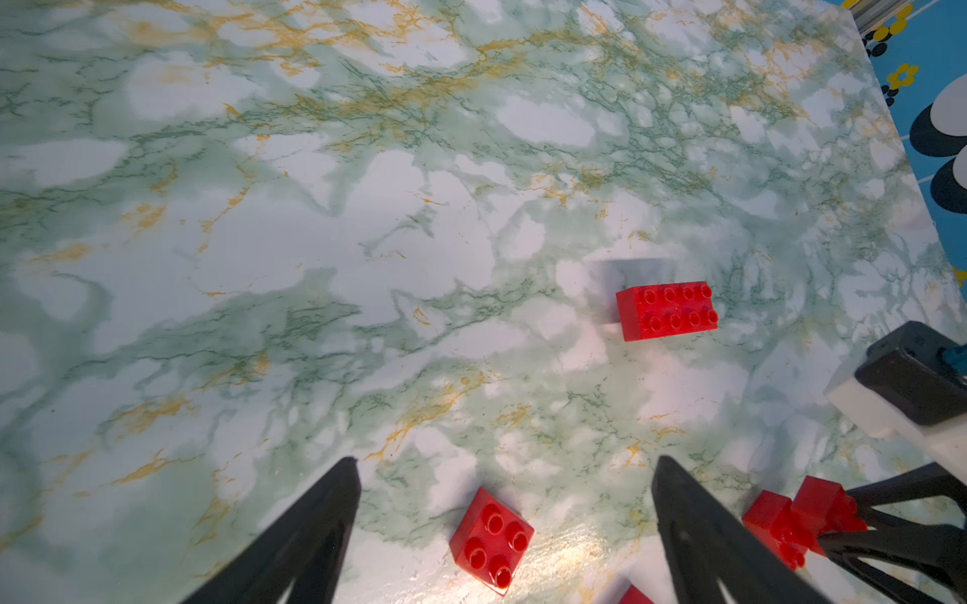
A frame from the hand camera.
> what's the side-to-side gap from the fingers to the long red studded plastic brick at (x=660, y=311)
Probably 10.3 centimetres to the right.
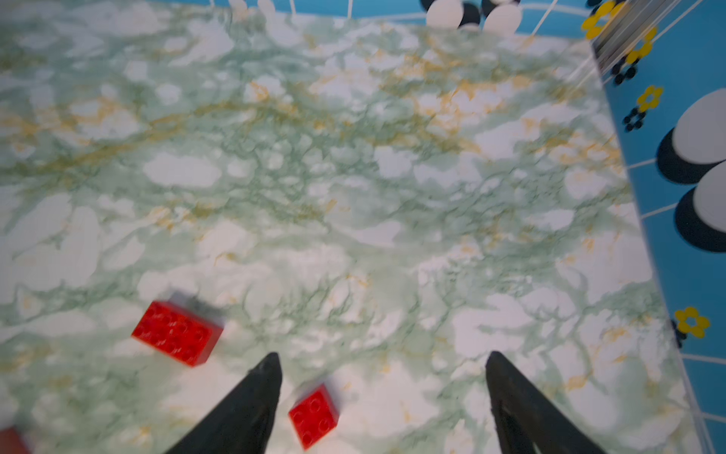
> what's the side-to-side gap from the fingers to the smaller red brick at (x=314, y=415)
Probably 5.6 centimetres to the left.
